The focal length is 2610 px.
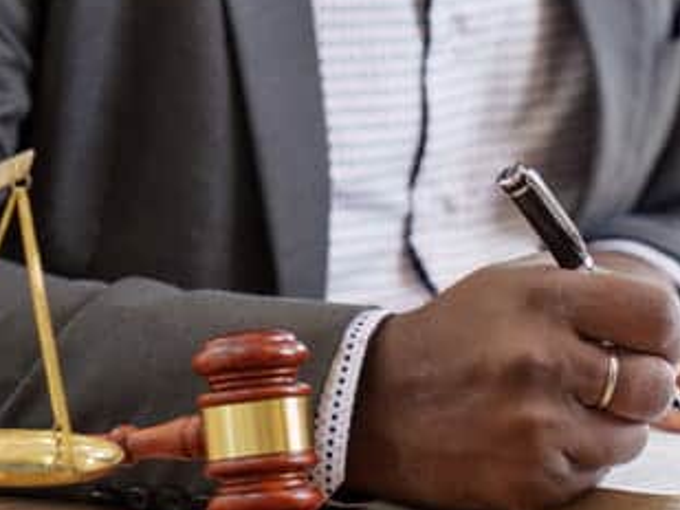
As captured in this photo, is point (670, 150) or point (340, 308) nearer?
point (340, 308)

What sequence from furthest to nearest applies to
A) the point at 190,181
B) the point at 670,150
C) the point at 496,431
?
the point at 670,150 → the point at 190,181 → the point at 496,431

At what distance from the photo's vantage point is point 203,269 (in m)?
1.76

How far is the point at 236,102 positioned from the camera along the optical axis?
1.75m

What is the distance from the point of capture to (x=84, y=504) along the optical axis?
145 cm

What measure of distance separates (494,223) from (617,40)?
17cm

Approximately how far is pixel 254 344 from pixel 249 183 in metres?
0.59

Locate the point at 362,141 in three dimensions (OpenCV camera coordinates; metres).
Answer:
(0.02, -0.08, 1.85)

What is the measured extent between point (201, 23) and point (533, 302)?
47 centimetres

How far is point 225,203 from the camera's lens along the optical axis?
1.76 meters

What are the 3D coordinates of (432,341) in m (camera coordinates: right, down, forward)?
(0.05, 0.04, 1.35)

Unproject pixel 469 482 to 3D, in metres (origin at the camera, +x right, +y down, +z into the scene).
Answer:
(0.07, 0.12, 1.36)

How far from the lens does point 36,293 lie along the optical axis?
1180 millimetres

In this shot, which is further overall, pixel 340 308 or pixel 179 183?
pixel 179 183

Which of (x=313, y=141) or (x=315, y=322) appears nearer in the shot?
(x=315, y=322)

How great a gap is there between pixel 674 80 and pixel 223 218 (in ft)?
1.49

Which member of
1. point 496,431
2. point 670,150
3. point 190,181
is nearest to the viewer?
point 496,431

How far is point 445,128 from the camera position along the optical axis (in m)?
1.89

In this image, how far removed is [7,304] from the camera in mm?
1481

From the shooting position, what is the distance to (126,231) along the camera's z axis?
1.77m

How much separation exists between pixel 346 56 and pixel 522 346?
0.56 meters

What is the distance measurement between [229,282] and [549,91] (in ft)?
1.06

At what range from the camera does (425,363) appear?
1.35m
